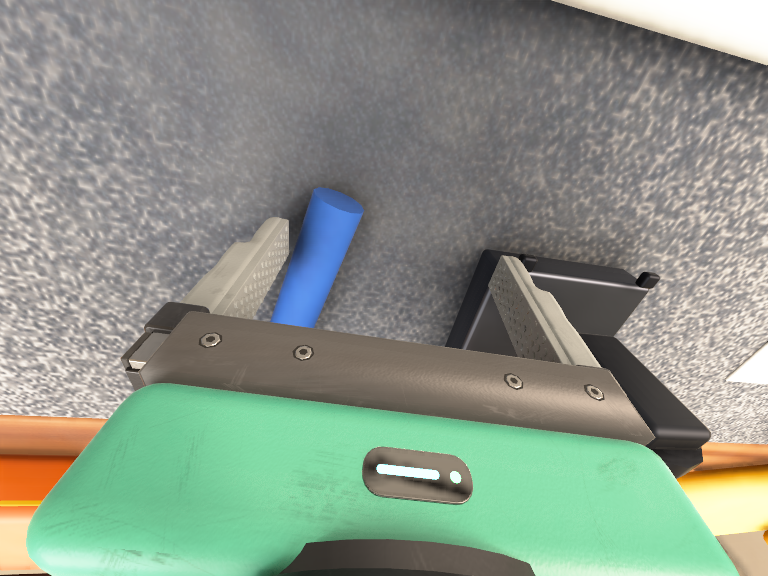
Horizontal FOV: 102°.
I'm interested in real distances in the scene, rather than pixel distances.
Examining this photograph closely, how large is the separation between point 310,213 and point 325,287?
4.1 cm

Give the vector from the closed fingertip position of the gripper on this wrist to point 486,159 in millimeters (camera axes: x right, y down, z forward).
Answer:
(47, -48, -3)

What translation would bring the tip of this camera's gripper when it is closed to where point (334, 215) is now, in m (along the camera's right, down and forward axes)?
(-0.028, -0.016, -0.020)

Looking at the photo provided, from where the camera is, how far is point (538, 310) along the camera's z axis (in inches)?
4.95

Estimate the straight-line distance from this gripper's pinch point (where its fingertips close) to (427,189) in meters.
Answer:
0.039

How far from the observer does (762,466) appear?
379 mm

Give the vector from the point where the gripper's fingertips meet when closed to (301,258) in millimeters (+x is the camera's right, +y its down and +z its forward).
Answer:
(-47, 3, -6)

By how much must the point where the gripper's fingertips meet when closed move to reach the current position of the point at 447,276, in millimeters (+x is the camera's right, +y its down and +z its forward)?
(35, 10, 34)

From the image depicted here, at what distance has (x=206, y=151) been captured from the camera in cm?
14.8

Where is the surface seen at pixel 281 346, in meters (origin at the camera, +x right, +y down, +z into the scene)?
(-0.024, 0.014, 0.072)

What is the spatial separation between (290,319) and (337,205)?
7.1cm

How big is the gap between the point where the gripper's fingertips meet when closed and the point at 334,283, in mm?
50

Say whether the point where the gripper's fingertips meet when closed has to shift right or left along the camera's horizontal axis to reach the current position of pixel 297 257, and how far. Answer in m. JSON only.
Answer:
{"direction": "left", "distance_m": 0.050}

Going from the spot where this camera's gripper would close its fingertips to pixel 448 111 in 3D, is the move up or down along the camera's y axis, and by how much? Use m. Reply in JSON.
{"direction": "up", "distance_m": 0.065}

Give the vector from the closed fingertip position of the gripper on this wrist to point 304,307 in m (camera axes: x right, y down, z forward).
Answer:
(-0.049, 0.028, 0.008)

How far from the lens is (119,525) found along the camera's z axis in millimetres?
42

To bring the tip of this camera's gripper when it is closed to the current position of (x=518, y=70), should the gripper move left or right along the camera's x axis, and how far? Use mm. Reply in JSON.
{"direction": "right", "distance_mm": 55}

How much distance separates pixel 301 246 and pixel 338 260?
0.020 meters

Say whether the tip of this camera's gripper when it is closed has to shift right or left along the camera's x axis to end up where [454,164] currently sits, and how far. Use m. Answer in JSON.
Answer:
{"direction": "right", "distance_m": 0.031}

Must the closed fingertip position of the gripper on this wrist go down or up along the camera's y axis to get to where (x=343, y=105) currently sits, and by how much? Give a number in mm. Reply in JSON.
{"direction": "up", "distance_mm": 65}
